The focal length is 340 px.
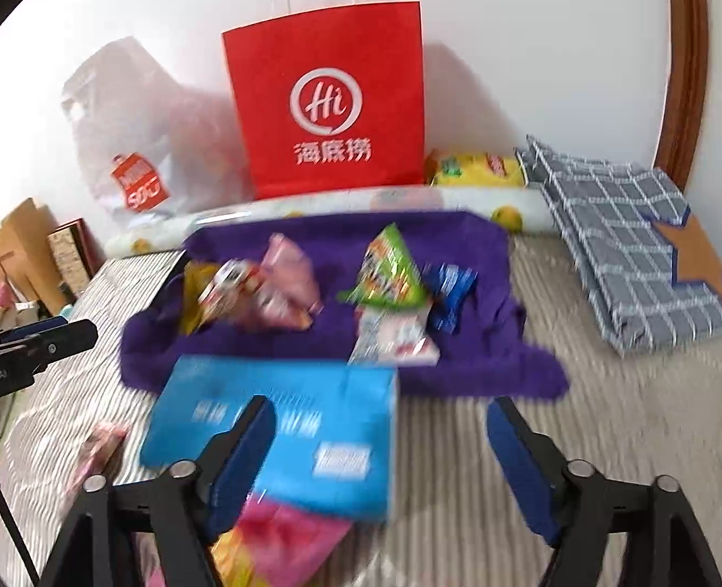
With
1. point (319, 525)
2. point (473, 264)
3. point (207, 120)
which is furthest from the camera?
point (207, 120)

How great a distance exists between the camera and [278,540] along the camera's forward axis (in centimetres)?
12.6

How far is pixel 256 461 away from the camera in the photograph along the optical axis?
89mm

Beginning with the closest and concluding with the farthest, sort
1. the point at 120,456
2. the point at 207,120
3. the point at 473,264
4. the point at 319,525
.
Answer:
the point at 319,525, the point at 120,456, the point at 473,264, the point at 207,120

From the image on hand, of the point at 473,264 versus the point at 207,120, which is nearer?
the point at 473,264

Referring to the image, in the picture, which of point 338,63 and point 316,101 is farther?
point 316,101

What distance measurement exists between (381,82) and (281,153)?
15.3cm

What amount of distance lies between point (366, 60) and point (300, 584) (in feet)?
1.43

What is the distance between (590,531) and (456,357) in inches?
8.02

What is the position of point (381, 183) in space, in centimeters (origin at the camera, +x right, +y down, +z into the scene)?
(2.4, -13.7, 40.3)

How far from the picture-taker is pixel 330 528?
0.13 meters

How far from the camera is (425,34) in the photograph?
0.36m

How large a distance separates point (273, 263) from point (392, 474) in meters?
0.20

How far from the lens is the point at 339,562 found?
150 millimetres

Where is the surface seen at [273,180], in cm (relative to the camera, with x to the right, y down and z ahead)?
(-11.8, -15.0, 42.0)

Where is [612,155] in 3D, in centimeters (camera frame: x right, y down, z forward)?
(43.3, -25.1, 42.8)

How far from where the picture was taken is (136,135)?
12.65 inches

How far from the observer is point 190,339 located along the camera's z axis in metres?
0.29

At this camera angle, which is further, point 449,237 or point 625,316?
point 449,237

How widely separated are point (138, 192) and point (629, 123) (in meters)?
0.79

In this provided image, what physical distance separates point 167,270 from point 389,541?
407mm

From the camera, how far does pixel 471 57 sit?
0.38 meters

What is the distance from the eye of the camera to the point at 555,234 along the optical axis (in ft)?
1.20
